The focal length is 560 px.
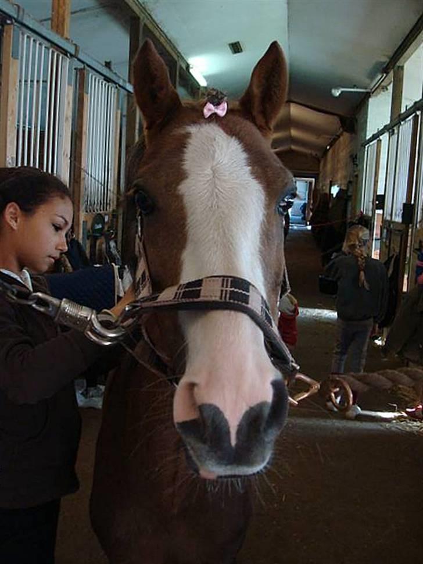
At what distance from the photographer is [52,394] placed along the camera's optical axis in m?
1.19

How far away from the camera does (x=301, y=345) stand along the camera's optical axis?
5375 millimetres

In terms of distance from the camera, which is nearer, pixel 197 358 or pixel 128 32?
pixel 197 358

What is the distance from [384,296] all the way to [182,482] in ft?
9.72

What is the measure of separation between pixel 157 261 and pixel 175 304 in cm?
17

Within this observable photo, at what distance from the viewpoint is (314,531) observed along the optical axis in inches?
91.4

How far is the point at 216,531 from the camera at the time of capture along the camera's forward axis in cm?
134

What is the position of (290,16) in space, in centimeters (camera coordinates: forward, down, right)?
(639, -304, 91)

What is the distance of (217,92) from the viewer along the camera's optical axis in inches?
49.3

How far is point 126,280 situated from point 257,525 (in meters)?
1.17

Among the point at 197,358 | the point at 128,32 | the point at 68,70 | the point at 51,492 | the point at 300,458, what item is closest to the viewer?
the point at 197,358

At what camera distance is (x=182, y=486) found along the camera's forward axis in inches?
51.4

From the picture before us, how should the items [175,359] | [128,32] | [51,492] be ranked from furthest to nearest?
[128,32], [51,492], [175,359]

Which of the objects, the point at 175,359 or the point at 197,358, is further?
the point at 175,359

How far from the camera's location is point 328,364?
480 centimetres

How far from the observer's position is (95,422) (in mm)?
3279

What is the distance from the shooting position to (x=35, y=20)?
2979 mm

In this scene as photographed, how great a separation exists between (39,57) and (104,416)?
2704 mm

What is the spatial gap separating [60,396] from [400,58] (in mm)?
5908

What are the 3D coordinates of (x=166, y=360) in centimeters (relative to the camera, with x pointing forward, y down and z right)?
(115, 16, -9)

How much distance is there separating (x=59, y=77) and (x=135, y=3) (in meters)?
1.93

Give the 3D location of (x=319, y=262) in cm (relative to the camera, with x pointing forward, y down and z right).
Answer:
(1200, -42, 232)

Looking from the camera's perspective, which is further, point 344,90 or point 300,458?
point 344,90
